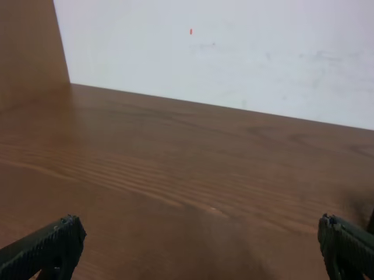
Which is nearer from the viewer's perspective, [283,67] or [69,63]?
[283,67]

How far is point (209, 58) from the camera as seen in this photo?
1.870ft

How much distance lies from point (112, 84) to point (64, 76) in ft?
0.443

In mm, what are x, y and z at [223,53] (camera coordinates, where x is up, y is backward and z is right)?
(192, -555, 81)

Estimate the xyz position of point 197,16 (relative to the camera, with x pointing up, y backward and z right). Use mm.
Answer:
(262, -534, 24)

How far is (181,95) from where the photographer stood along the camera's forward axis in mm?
640

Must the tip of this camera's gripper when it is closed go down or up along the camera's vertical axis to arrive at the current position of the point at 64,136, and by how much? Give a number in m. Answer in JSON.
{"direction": "up", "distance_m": 0.040}

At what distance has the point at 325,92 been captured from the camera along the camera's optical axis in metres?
0.533

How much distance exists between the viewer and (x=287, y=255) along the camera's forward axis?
27.5 centimetres

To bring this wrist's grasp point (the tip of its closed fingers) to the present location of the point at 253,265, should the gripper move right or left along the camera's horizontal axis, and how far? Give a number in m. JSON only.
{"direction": "right", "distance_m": 0.068}

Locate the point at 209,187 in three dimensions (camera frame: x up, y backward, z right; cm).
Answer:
(-6.9, -37.0, 3.4)

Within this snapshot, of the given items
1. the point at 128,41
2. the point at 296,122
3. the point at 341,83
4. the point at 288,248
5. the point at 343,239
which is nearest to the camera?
the point at 343,239

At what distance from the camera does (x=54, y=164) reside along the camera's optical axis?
40.7 centimetres

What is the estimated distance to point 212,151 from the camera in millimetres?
453

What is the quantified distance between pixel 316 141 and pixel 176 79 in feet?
1.145

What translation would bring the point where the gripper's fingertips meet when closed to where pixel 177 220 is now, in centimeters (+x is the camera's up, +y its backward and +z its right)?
(-6.6, -22.1, -1.5)

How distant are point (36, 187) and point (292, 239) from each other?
346 mm

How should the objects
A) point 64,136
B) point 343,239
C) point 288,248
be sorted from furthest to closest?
point 64,136 → point 288,248 → point 343,239

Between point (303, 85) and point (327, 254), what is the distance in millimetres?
520

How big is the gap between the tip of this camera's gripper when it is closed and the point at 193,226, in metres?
0.224

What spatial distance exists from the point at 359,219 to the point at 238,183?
0.543ft

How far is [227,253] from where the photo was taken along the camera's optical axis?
0.277 metres

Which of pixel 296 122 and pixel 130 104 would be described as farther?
pixel 130 104

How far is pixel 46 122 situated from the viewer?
527mm

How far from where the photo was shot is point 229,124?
548mm

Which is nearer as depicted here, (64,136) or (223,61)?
(64,136)

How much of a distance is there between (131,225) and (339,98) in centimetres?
49.5
